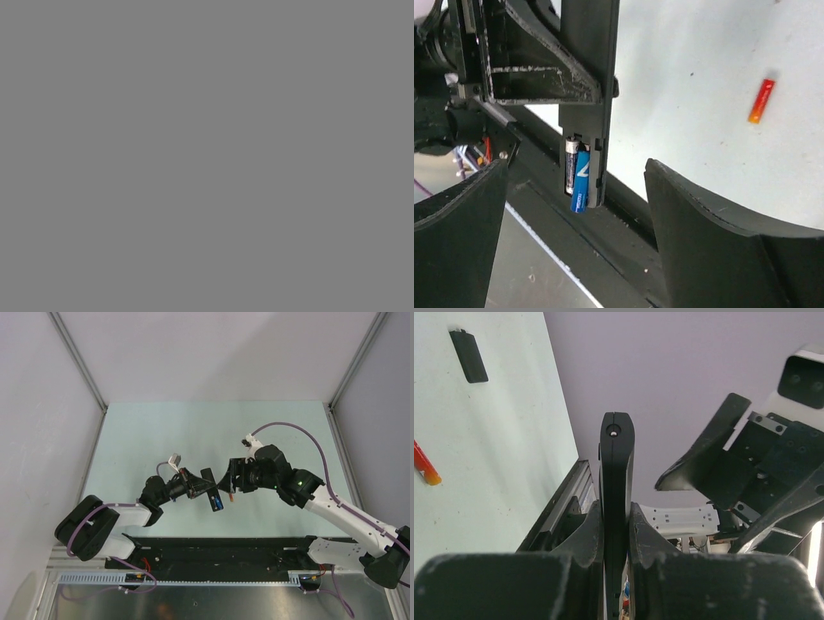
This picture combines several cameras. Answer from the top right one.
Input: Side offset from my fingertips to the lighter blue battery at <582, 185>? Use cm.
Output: right 0.5
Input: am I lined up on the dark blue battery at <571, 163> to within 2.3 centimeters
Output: No.
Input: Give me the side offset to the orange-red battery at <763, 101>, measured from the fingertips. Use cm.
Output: right 17.6
